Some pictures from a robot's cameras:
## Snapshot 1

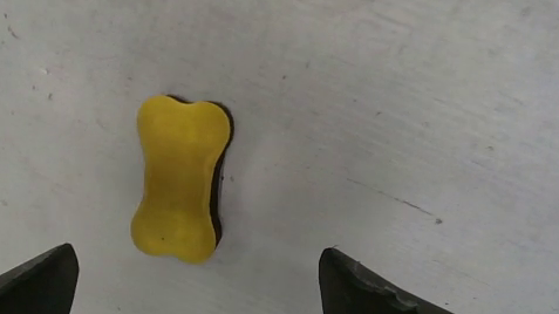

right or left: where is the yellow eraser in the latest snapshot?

left

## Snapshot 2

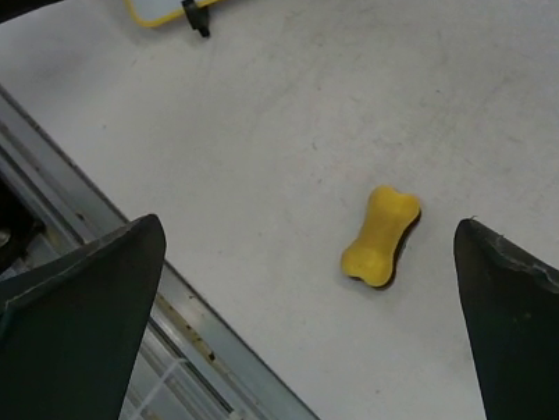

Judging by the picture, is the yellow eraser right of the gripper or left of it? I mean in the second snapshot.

right

